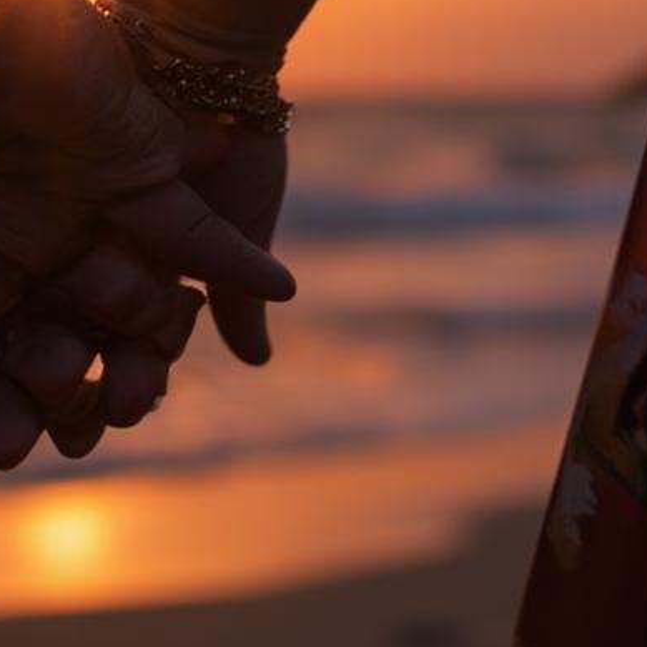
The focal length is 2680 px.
What is the real-world size of the silver bracelet at (202, 79) at its longest? Reply in plain English.
Measured along its longest side, the silver bracelet at (202, 79) is about 2.7 inches.
